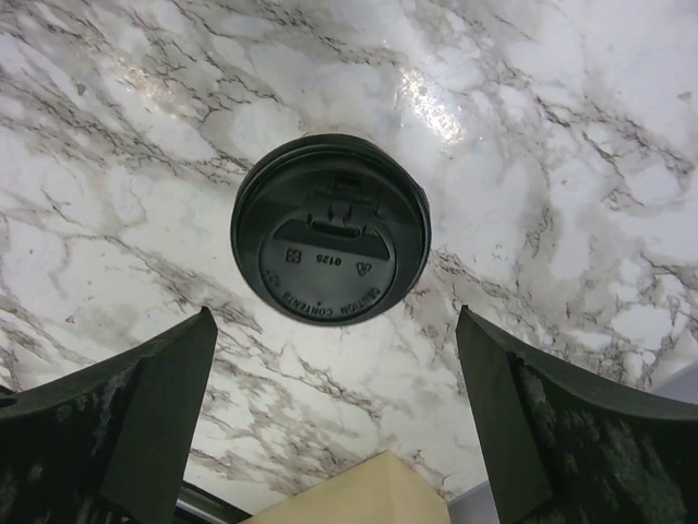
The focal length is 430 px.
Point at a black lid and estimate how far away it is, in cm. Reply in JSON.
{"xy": [331, 229], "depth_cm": 17.9}
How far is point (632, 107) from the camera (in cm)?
27.1
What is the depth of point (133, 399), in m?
0.093
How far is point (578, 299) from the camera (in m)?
0.341
